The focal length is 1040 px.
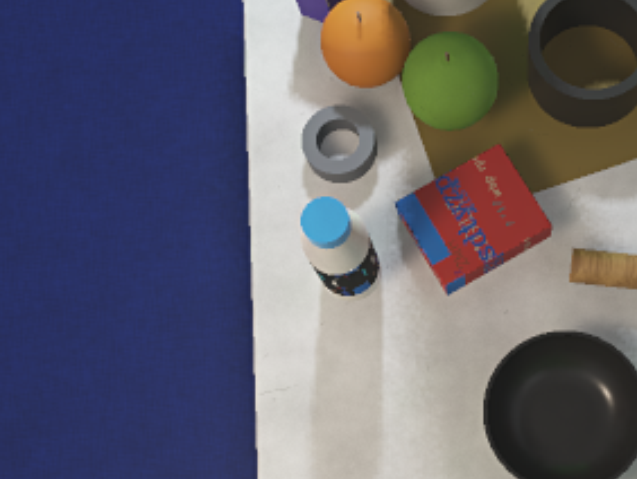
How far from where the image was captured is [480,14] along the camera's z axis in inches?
31.76

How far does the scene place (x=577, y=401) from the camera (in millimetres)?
700

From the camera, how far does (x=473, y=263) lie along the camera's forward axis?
0.720 m

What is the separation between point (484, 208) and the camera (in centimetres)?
73.1

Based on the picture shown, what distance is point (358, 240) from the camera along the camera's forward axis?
0.672m

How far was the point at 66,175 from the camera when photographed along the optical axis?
1602 mm

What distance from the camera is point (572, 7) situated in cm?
76.3

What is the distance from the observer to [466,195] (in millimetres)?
737

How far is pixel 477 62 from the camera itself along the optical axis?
2.396ft
